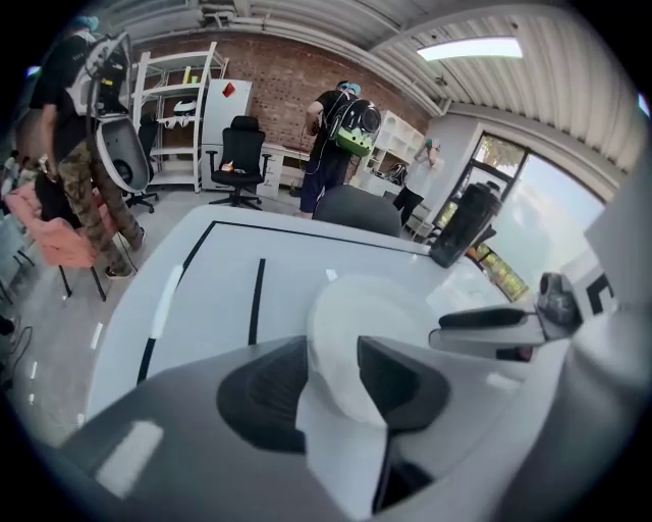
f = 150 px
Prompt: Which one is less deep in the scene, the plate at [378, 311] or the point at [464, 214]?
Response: the plate at [378, 311]

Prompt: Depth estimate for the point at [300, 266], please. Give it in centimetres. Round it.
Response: around 17 centimetres

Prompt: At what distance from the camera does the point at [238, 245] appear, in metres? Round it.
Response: around 0.17 metres

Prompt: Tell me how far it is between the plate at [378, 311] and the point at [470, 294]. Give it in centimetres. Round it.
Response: around 28 centimetres

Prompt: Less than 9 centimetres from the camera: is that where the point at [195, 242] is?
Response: no

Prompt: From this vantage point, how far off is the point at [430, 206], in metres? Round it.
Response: around 2.55 metres

